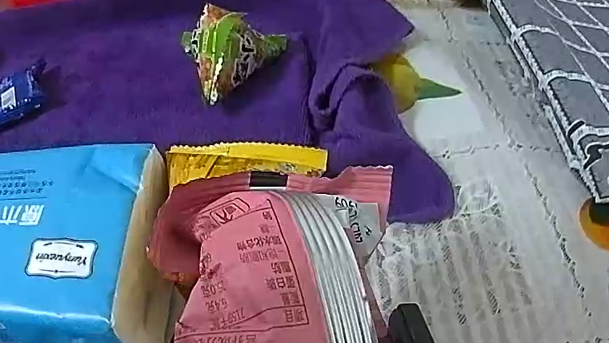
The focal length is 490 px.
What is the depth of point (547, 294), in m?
0.200
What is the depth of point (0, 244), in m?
0.163
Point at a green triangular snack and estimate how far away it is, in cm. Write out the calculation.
Location: (230, 50)
Endpoints: (201, 13), (250, 76)
Span in the image = sqrt((250 - 201)^2 + (76 - 13)^2) = 80 px
True span: about 4.9 cm
Depth = focal length * true span / span in the image = 490 * 4.9 / 80 = 30.0 cm
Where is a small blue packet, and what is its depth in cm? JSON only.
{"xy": [14, 98], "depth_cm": 29.8}
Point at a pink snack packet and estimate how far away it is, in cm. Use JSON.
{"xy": [270, 327], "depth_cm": 8.4}
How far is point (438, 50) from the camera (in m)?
0.331
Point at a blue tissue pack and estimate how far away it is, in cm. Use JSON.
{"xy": [14, 255], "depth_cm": 16.0}
